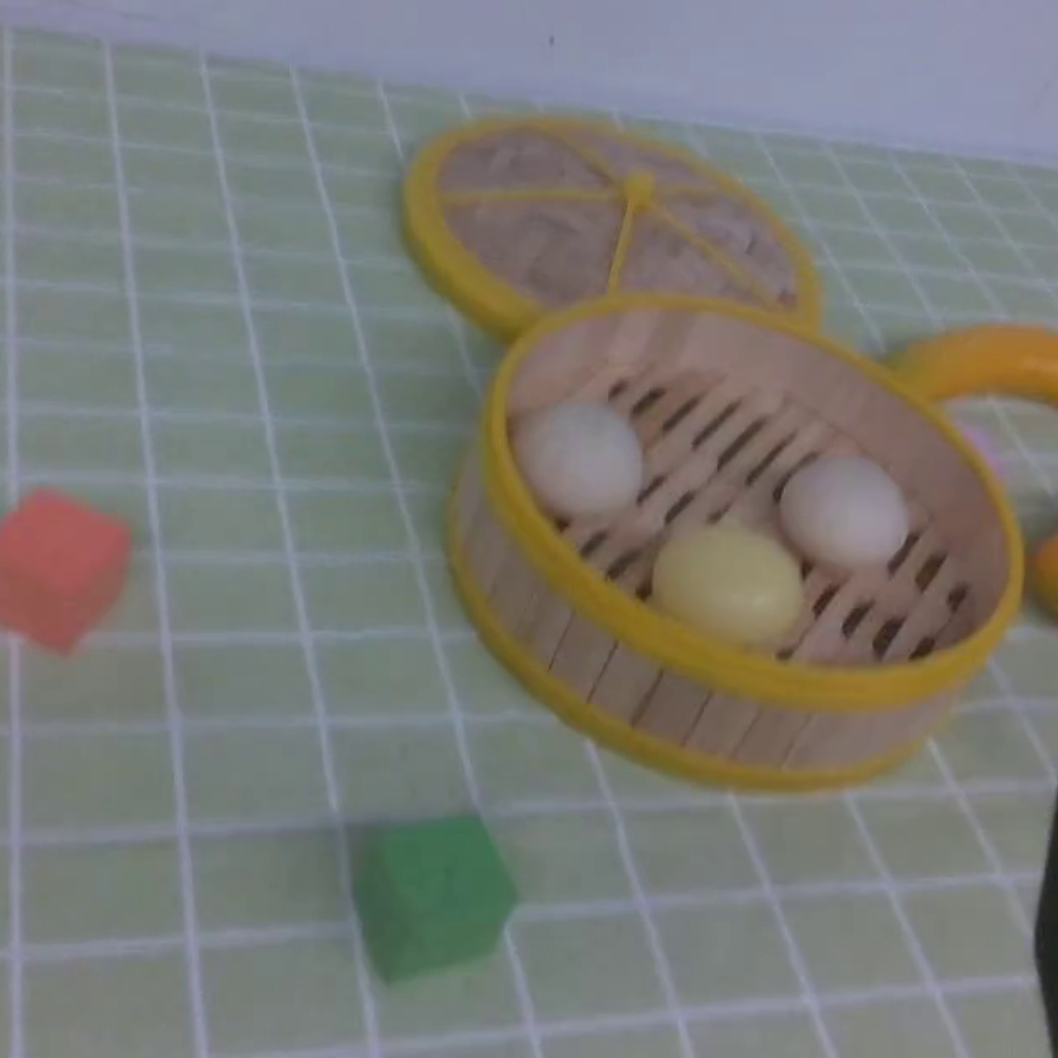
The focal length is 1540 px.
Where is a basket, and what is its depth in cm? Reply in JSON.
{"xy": [747, 396], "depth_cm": 68.0}
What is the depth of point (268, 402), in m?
0.625
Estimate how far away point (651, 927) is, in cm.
49.6
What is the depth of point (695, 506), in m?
0.616
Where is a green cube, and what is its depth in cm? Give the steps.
Position in the image: (437, 890)
Edges: (358, 914), (507, 871)
Size in the image = sqrt((507 - 358)^2 + (914 - 871)^2) = 155 px
Physical size: about 4.6 cm
Depth = focal length * physical size / size in the image = 1540 * 4.6 / 155 = 45.7 cm
